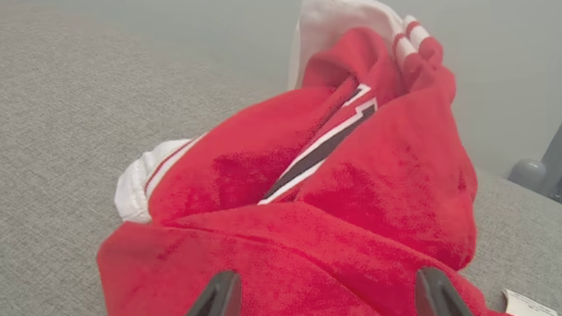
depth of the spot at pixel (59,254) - 18.7 cm.
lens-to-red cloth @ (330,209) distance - 12.7 cm.
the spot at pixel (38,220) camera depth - 20.3 cm.
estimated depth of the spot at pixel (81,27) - 42.2 cm.
